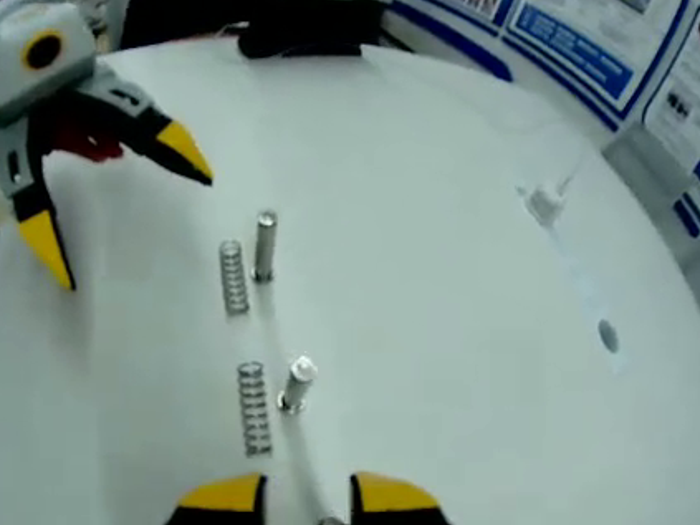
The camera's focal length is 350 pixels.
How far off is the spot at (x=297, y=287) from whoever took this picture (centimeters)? approx. 23.9 cm
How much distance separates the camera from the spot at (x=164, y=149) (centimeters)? approx. 18.5 cm
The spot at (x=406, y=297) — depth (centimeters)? approx. 25.9 cm
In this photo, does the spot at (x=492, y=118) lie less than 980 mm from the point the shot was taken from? yes
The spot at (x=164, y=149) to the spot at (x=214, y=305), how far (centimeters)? approx. 10.6 cm
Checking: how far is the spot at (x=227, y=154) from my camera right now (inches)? approx. 12.3 in
